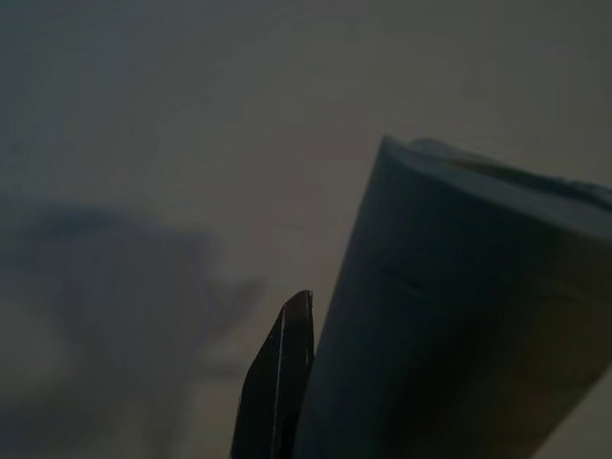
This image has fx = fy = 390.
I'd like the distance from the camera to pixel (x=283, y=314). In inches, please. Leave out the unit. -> 3.8
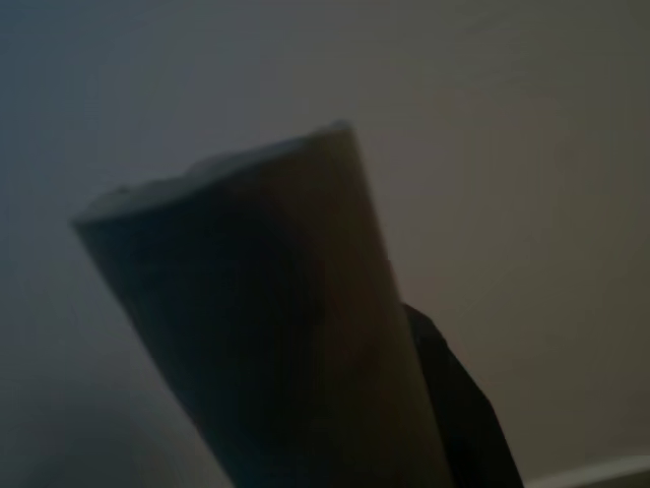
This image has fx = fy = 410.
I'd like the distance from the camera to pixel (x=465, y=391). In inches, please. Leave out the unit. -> 2.8
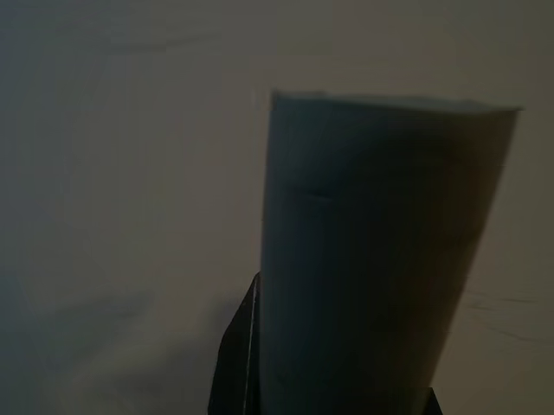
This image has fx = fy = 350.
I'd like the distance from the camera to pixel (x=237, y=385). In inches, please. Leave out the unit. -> 2.5
